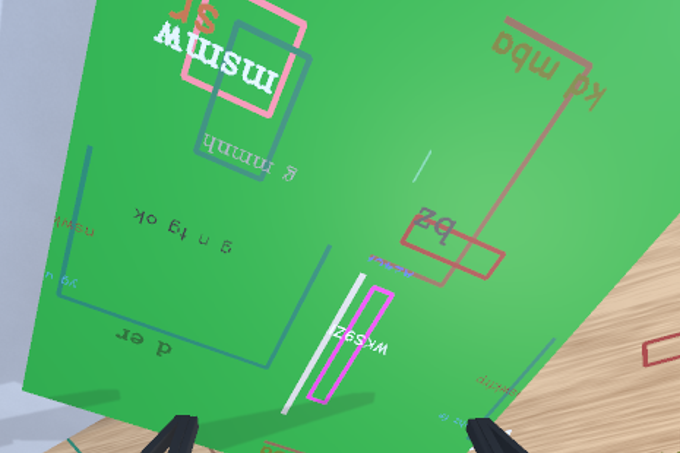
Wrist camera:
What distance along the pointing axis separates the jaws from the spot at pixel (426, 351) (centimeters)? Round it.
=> Approx. 2 cm.
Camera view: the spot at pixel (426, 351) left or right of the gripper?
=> Right, I think.
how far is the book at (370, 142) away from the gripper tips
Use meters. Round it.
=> About 0.08 m from the book at (370, 142).
